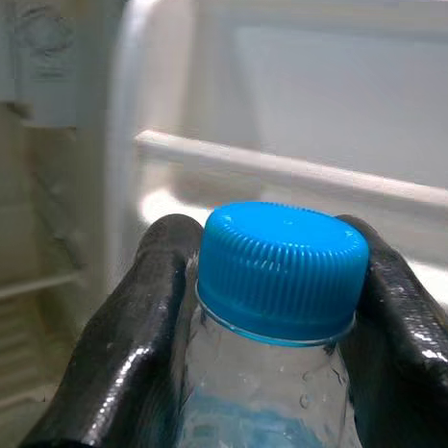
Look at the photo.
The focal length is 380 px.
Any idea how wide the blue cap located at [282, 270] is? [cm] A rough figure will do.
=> Around 3 cm, I'd say.
